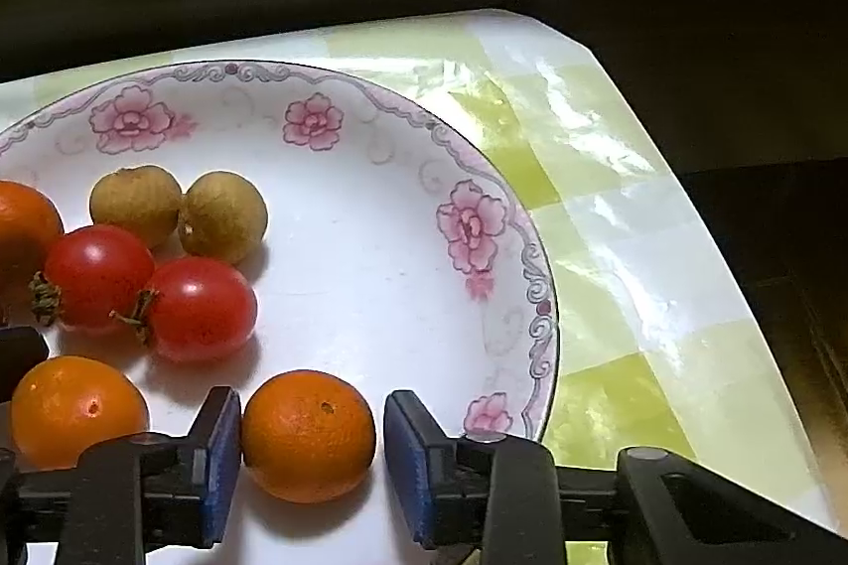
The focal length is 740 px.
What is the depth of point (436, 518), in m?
0.097
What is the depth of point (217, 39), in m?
0.282
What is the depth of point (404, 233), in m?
0.203
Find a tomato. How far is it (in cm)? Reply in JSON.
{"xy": [97, 270], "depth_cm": 18.0}
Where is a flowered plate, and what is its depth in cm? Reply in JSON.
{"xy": [400, 270], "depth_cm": 19.9}
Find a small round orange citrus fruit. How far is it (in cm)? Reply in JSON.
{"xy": [307, 422], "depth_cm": 13.3}
